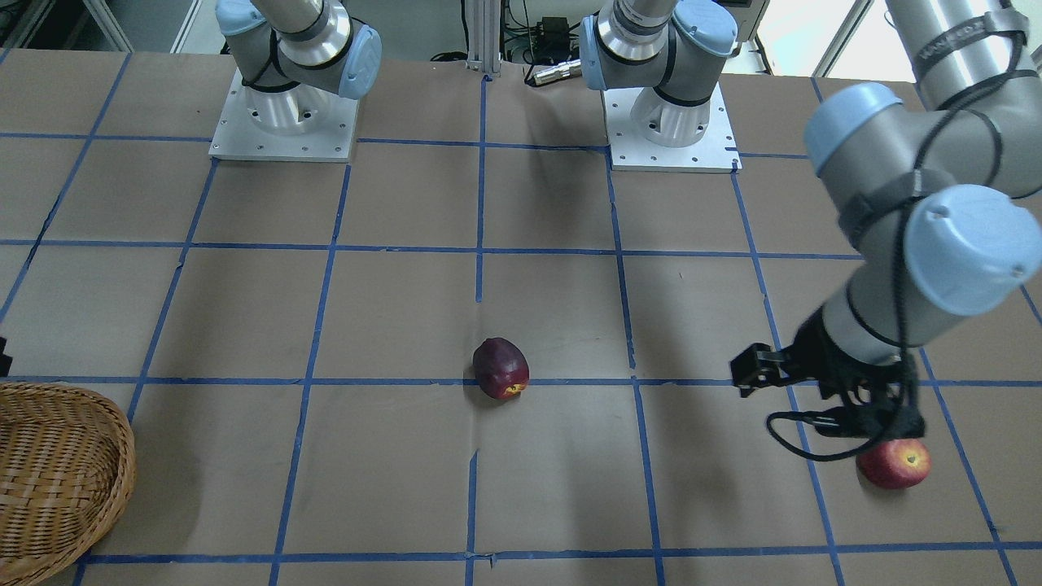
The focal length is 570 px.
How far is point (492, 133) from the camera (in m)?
1.10
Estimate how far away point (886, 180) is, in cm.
41.2
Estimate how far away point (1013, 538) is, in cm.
77.3
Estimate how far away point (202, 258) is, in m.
0.94
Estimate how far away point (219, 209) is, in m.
0.99
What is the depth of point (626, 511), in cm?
76.7
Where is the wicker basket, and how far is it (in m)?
(68, 454), 0.752 m
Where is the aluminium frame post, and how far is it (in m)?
(484, 15), 1.088 m
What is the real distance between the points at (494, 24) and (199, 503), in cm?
95.7
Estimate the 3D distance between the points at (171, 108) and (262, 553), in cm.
86.3
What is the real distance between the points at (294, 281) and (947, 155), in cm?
85.8
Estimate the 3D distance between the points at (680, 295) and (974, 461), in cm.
47.9
